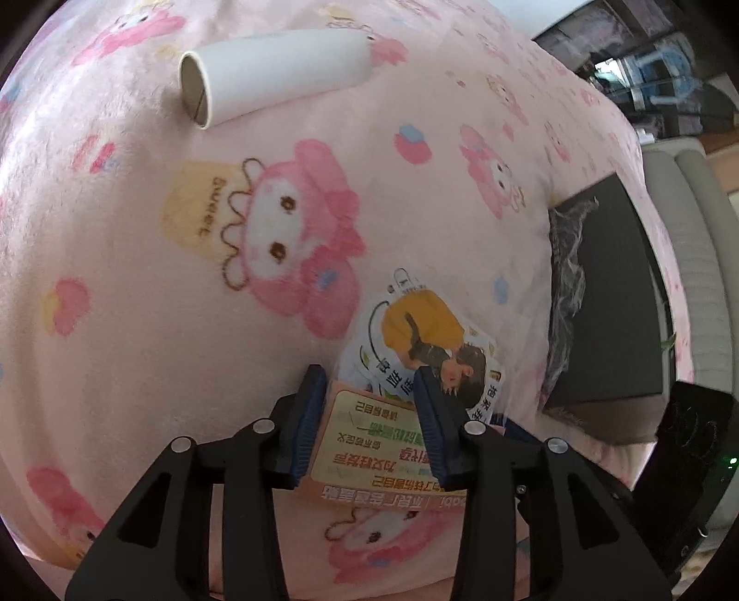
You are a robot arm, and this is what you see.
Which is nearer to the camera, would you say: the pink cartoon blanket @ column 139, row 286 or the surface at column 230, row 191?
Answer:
The pink cartoon blanket @ column 139, row 286.
